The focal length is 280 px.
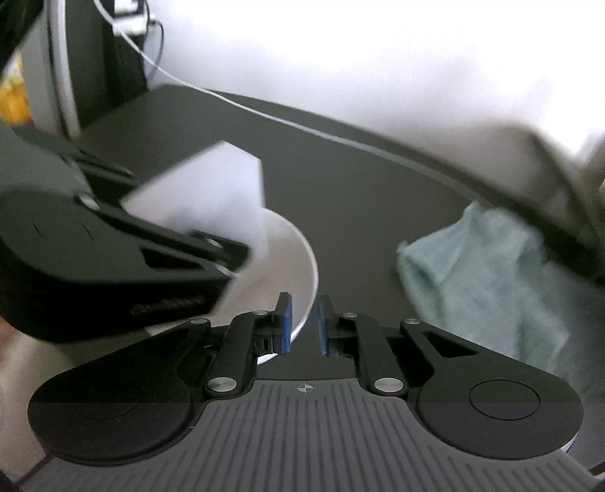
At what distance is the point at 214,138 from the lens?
1.130ft

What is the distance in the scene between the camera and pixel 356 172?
34.1 centimetres

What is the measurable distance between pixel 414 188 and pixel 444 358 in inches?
12.43

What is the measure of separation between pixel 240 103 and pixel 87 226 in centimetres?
44.3

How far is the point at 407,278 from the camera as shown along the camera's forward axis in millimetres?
241

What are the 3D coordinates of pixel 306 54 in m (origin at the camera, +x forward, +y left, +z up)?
(0.373, 0.004, 0.298)

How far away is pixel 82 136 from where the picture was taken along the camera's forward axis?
1.047 ft

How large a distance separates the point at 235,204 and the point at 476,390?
0.14m

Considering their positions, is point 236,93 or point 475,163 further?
point 236,93

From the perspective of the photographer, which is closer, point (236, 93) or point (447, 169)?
point (447, 169)

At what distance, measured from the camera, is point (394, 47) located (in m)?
0.33

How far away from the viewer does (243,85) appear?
439 millimetres

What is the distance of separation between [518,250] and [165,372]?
1.092 ft

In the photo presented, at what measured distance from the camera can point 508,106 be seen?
31.2 cm

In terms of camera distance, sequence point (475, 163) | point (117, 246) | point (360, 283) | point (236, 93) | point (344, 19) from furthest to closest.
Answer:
1. point (236, 93)
2. point (475, 163)
3. point (344, 19)
4. point (360, 283)
5. point (117, 246)

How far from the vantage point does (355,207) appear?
297mm

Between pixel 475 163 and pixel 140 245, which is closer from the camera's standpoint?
pixel 140 245

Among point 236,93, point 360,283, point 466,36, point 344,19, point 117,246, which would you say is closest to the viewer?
point 117,246

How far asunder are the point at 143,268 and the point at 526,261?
0.38m

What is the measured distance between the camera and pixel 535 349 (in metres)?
0.17

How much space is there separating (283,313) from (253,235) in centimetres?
7.6

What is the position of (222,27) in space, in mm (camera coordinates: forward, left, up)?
(366, 151, 378)

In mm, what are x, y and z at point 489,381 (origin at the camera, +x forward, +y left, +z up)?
(50, -43, -33)
